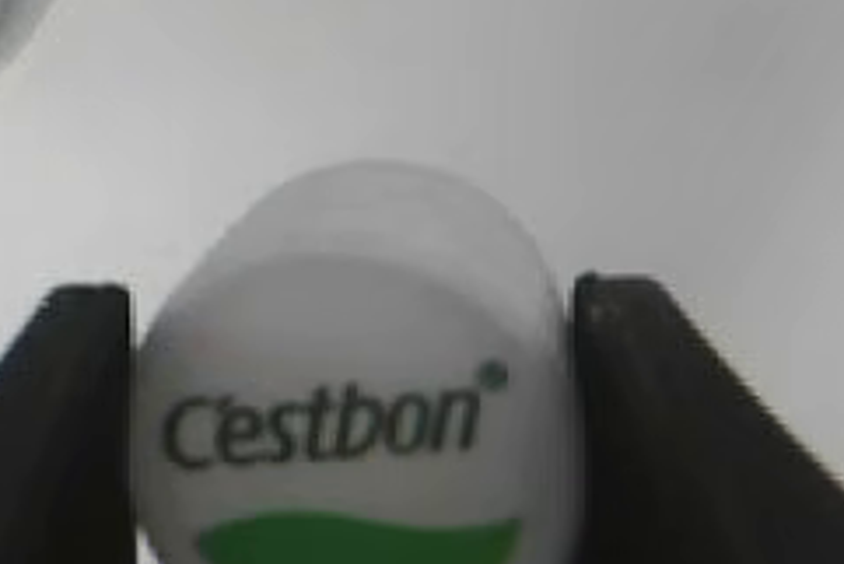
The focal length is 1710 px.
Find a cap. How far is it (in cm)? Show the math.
Position in the image: (358, 474)
Edges: (134, 427), (576, 427)
Size in pixels = 576 - 134 = 442 px
Physical size ≈ 2.8 cm
Depth = focal length * physical size / size in pixels = 1710 * 2.8 / 442 = 10.8 cm
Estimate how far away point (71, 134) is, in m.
0.322
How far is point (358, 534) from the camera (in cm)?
10.5
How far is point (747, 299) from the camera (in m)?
0.337
